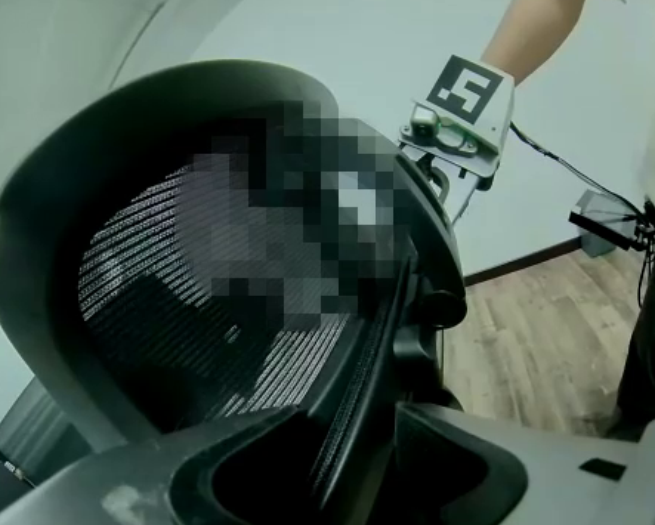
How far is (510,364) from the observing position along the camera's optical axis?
0.83 metres

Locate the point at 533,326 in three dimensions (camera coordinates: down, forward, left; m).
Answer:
(0.312, 0.906, -1.121)

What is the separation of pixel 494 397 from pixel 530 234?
1105 mm

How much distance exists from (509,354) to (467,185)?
1148 mm

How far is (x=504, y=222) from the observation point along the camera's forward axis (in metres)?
1.22

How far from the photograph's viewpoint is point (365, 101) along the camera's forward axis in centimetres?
119.8

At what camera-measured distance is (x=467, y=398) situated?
0.83 m

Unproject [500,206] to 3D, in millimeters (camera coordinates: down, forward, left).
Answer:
(-390, 1191, -1081)

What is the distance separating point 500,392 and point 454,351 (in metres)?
0.37

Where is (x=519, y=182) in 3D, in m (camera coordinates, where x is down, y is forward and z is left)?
(-0.528, 1.077, -1.148)

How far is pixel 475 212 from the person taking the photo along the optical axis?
1.27 m

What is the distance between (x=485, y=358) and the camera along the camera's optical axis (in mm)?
947

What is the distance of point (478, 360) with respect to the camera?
3.172 ft

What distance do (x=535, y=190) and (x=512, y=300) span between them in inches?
28.27

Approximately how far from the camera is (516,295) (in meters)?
1.14

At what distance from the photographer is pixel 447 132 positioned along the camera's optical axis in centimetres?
21.0
